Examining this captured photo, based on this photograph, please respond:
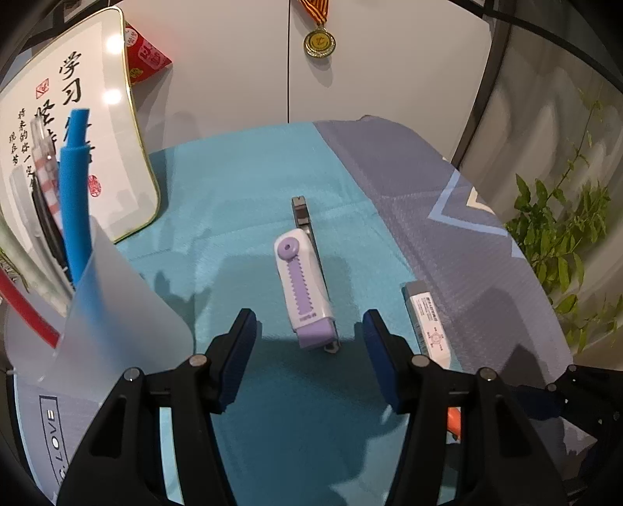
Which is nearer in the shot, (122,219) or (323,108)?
(122,219)

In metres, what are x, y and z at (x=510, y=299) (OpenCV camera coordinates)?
(0.173, 0.040, 0.153)

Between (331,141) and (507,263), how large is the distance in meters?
0.243

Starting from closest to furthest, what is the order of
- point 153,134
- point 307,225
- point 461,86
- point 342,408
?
point 342,408 → point 307,225 → point 153,134 → point 461,86

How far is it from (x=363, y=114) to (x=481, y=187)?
0.496m

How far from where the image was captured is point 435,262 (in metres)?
0.173

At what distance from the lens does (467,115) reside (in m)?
0.517

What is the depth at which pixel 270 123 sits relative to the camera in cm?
46.7

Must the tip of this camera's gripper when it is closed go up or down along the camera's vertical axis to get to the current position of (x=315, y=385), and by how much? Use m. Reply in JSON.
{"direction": "down", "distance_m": 0.039}

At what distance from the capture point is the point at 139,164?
0.153 meters

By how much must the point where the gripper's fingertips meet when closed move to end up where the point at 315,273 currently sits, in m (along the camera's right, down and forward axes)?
(0.002, -0.024, 0.011)

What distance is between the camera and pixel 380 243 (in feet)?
0.591

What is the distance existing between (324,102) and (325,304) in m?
0.485

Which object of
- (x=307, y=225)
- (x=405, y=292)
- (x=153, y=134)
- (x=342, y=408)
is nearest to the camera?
(x=342, y=408)

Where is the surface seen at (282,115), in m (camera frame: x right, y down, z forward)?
(-0.066, -0.304, 0.459)

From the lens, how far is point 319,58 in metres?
0.362

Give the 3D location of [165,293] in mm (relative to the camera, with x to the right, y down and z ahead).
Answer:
(-105, 28, 146)

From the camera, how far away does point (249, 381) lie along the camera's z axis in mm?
119

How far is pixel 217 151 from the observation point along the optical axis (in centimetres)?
25.1

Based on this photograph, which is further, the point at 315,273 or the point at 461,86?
the point at 461,86

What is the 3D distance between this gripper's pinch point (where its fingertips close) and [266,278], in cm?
4.6

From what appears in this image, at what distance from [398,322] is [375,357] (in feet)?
0.187

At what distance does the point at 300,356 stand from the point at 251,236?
9.6 cm

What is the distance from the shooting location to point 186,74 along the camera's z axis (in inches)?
12.41

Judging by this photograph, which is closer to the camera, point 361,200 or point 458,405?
point 458,405

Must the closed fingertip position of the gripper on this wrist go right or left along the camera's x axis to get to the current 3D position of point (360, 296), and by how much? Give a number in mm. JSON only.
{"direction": "right", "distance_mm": 32}
